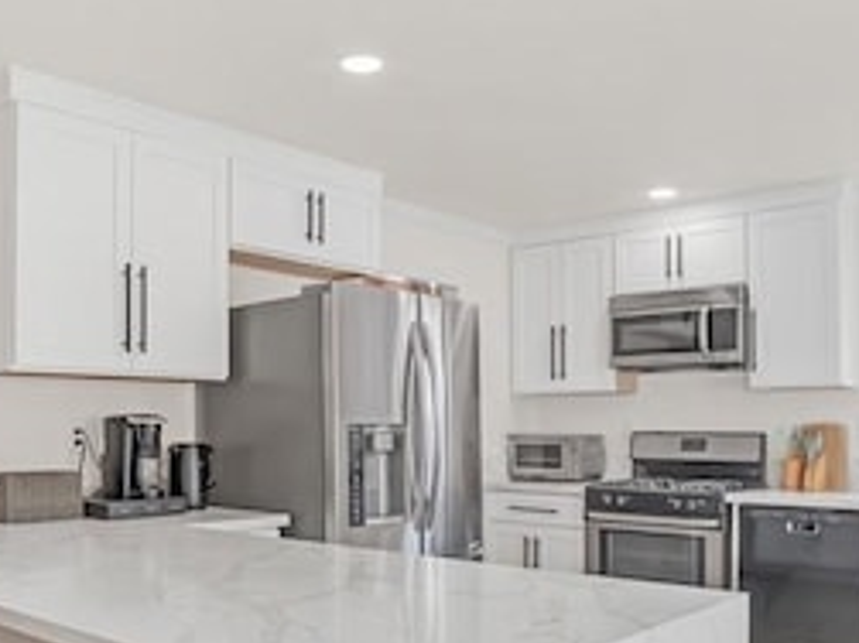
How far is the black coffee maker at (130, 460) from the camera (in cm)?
360.0
